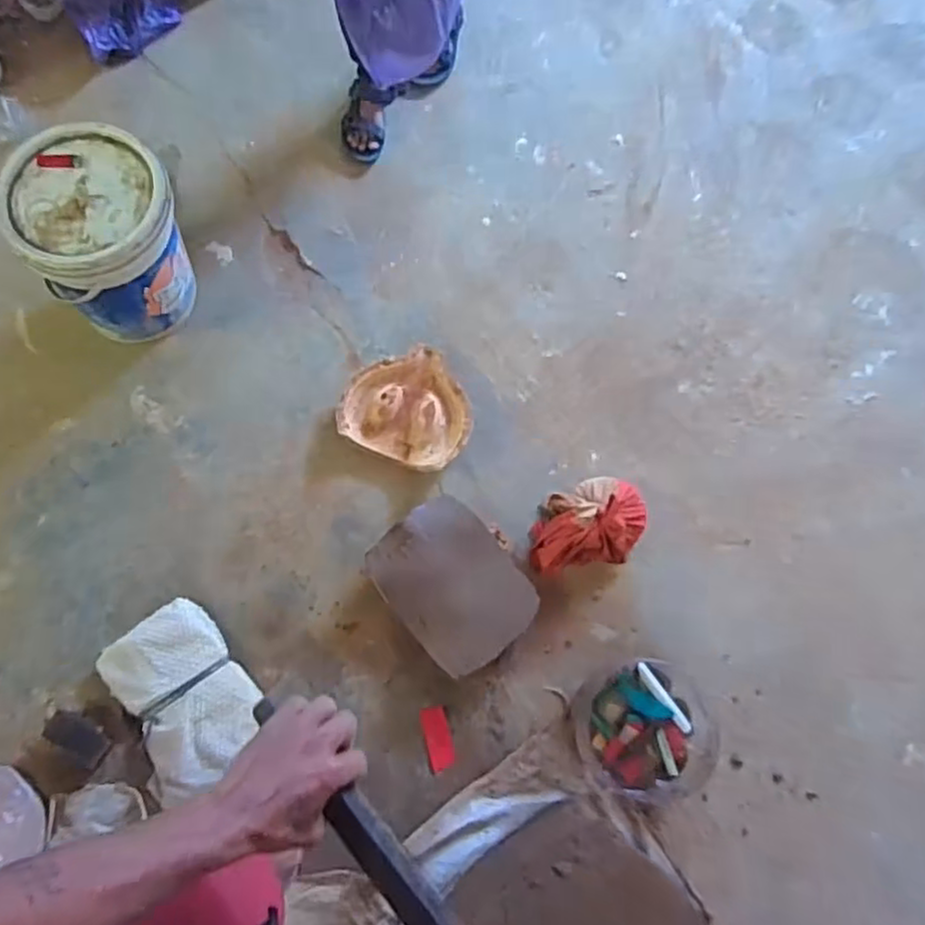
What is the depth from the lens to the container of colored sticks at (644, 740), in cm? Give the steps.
Edges: (644, 657), (645, 805)
Real size parallel to the image plane ≈ 27.7 cm
Apparent size = √((645 − 644)² + (805 − 657)²) = 148 px
Focal length ≈ 670 px
Depth = focal length × real size ÷ apparent size = 670 × 27.7 ÷ 148 = 125.4 cm
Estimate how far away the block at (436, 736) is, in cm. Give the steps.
Edges: (432, 706), (444, 771)
Real size parallel to the image plane ≈ 12.9 cm
Apparent size = √((444 − 432)² + (771 − 706)²) = 66 px
Depth = focal length × real size ÷ apparent size = 670 × 12.9 ÷ 66 = 131.0 cm
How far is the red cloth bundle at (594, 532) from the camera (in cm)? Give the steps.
Edges: (531, 528), (646, 528)
Real size parallel to the image plane ≈ 23.2 cm
Apparent size = 646 − 531 = 115 px
Depth = focal length × real size ÷ apparent size = 670 × 23.2 ÷ 115 = 135.2 cm
